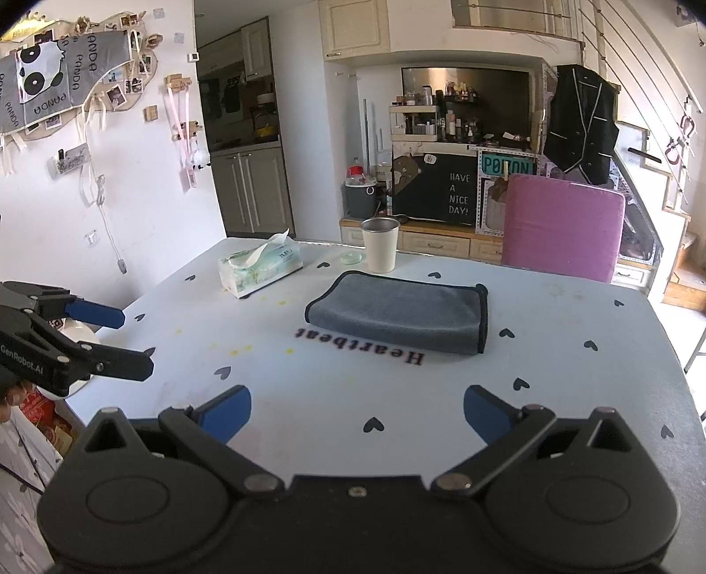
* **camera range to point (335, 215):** 247 centimeters
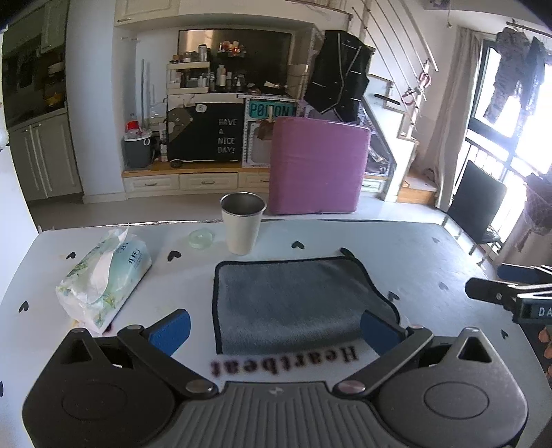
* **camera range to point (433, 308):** 45 centimeters
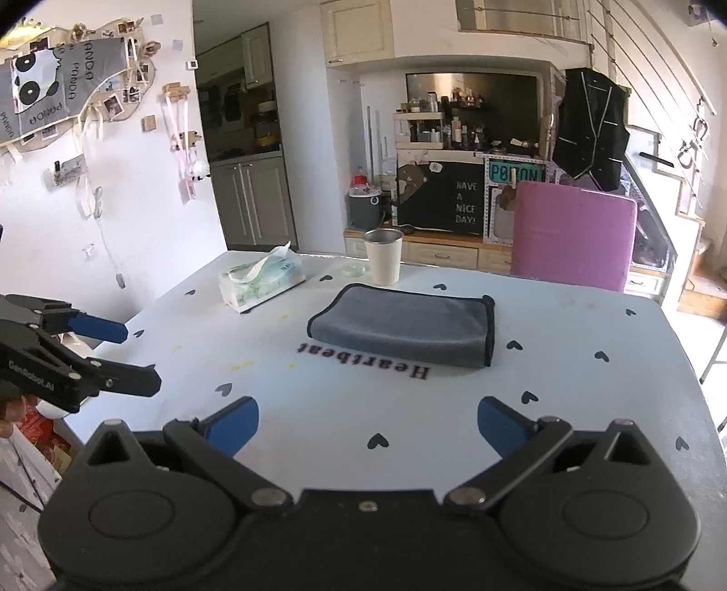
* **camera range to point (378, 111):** 232 centimeters
